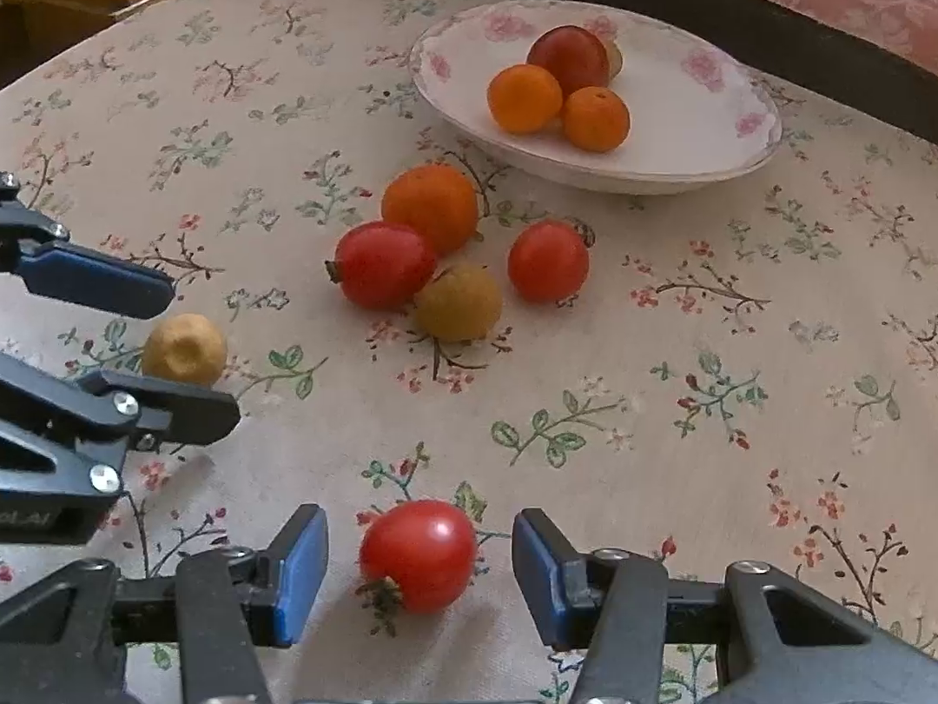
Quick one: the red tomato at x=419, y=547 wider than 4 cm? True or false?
false
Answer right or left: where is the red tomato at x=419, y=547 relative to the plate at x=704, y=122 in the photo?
left
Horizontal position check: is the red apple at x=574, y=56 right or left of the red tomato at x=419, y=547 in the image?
right
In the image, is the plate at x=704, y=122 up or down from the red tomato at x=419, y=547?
up
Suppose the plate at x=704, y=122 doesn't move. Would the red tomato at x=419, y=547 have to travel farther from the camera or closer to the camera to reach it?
farther
